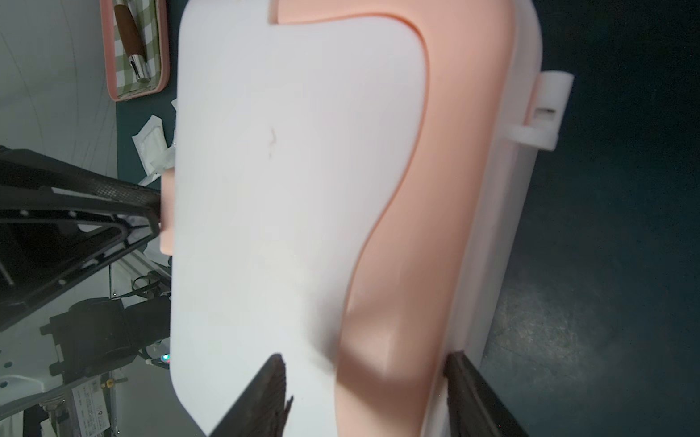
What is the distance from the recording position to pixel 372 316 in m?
0.09

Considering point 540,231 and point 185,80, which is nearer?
point 185,80

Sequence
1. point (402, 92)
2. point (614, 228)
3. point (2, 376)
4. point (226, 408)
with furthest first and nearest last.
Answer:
point (2, 376), point (614, 228), point (226, 408), point (402, 92)

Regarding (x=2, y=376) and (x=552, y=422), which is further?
(x=2, y=376)

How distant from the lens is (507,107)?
0.235 ft

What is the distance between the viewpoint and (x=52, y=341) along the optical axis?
373mm

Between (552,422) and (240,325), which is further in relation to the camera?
(552,422)

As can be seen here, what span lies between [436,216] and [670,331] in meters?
0.19

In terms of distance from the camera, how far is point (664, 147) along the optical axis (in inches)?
6.35

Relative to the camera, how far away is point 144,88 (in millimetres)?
490

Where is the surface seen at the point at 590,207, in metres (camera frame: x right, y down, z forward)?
(0.151, -0.007, 0.184)

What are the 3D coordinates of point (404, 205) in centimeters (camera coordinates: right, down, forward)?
(1.5, -0.3, 8.2)

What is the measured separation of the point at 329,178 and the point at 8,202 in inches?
5.78

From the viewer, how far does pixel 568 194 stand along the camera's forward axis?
190 millimetres

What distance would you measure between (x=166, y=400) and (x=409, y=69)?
2.351ft

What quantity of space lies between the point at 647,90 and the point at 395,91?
0.18 m

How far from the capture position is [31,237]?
145 millimetres

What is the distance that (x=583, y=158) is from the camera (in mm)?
183

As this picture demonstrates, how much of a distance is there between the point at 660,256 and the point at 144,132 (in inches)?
26.13

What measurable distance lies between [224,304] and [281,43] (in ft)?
0.35

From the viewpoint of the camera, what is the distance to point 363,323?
0.309 ft

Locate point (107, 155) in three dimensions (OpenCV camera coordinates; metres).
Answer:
(-0.490, -0.121, 0.616)

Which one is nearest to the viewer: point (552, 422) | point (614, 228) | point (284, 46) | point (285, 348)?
point (284, 46)
